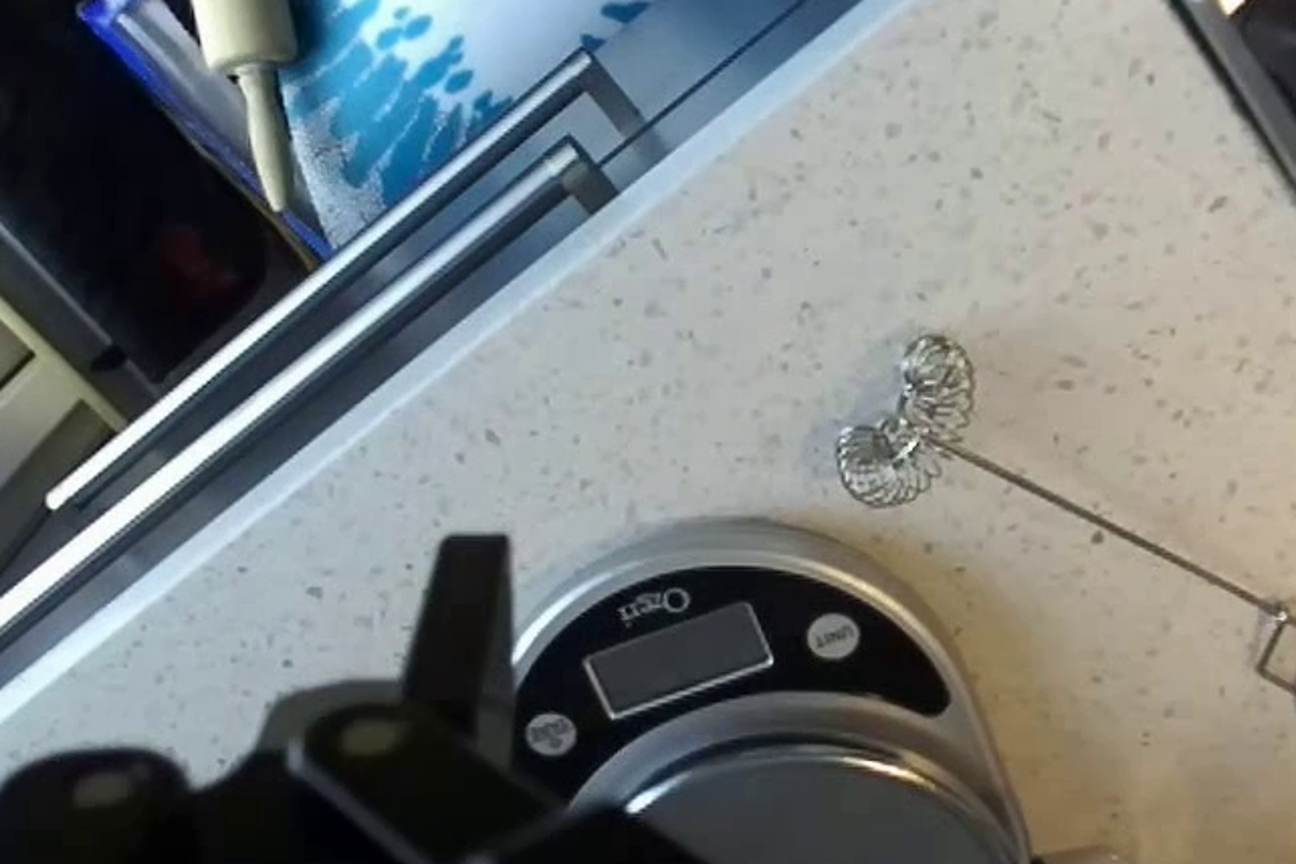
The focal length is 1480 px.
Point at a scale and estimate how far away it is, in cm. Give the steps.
Location: (741, 691)
Endpoints: (550, 594), (1024, 833)
Size in the image = sqrt((1024 - 550)^2 + (833 - 594)^2) = 531 px
Actual size ≈ 16.4 cm
Distance = focal length * actual size / size in the image = 1480 * 16.4 / 531 = 45.7 cm
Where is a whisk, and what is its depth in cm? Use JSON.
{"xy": [895, 453], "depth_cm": 42.1}
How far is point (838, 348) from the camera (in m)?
0.416
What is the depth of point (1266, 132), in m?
0.383
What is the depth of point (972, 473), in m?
0.433
